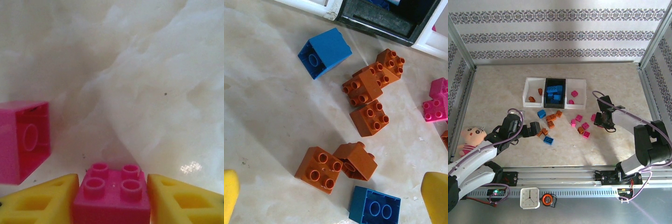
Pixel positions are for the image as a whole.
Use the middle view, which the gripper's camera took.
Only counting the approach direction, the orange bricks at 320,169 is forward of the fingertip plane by 5.4 cm.
